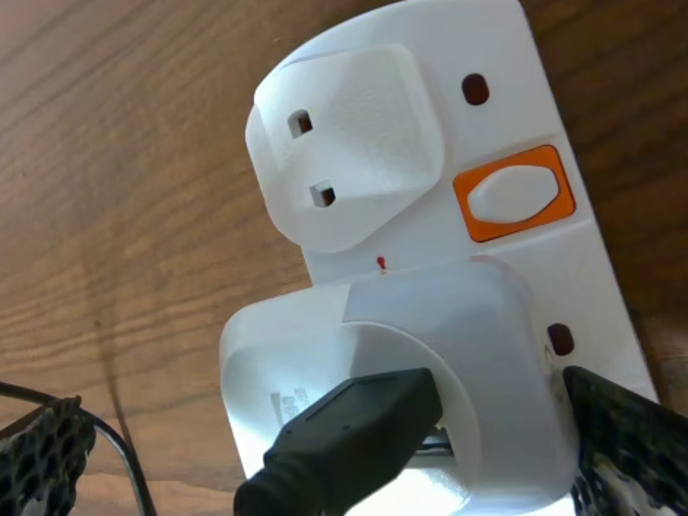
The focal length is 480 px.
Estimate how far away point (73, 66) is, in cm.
19.7
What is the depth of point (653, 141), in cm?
10.3
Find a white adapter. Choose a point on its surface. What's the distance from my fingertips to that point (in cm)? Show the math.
Where the fingertips would meet: at (298, 424), depth ≈ 9.5 cm
White adapter: at (412, 152), depth ≈ 10.3 cm
Forward = object depth - fingertip depth = 10.3 - 9.5 = 0.8 cm
Right of the fingertips ≈ 2.5 cm
Down from the fingertips ≈ -5.6 cm
Distance = √(forward² + right² + down²) = √(0.8² + 2.5² + (-5.6)²) = 6.2 cm
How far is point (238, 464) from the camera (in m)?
0.182
